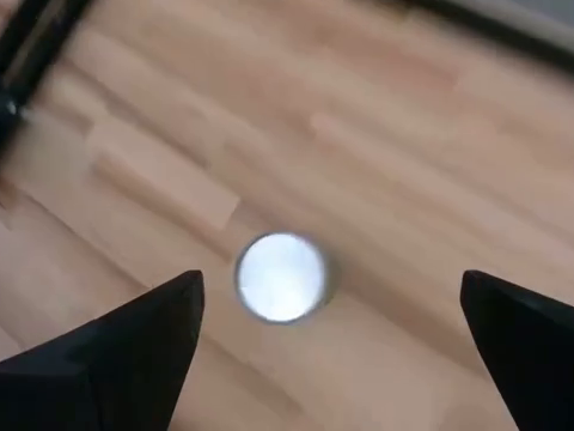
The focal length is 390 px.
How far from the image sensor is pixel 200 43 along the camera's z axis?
444mm

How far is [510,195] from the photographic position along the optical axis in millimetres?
342

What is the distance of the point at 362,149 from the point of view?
38.0cm

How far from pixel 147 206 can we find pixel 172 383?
1.211ft

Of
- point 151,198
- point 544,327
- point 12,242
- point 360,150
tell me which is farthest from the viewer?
point 12,242

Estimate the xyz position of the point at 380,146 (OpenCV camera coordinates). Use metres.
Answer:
(0.092, -0.067, 0.376)

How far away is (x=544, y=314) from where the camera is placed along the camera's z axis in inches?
2.90

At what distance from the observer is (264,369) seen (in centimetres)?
37.1

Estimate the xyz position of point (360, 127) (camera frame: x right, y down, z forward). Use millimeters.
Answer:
(74, -87, 384)

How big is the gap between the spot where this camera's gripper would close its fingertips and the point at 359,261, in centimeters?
26.3

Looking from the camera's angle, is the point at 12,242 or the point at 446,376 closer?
the point at 446,376

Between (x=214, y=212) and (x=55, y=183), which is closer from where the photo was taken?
(x=214, y=212)

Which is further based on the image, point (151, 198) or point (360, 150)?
point (151, 198)

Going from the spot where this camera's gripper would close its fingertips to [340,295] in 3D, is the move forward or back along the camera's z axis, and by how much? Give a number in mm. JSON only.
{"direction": "forward", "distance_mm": 256}

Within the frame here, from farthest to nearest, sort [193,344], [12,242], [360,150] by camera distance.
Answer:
[12,242]
[360,150]
[193,344]

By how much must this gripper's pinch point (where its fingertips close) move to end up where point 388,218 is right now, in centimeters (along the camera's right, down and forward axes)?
(8.1, -1.6, 25.6)

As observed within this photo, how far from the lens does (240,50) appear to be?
1.410 feet

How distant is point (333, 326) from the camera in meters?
0.362

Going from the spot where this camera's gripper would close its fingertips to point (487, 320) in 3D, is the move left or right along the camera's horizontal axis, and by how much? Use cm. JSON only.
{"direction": "right", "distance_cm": 3.4}

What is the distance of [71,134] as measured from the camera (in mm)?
470

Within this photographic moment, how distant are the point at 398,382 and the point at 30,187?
46.6 cm

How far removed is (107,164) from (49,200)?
0.277 feet

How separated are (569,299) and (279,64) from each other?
0.356 m

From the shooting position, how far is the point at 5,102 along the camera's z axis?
0.465 meters

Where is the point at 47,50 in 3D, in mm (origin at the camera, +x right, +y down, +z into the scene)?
(-295, -203, 487)

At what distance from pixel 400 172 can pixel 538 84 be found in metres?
0.151

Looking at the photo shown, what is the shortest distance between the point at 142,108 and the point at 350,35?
0.246m
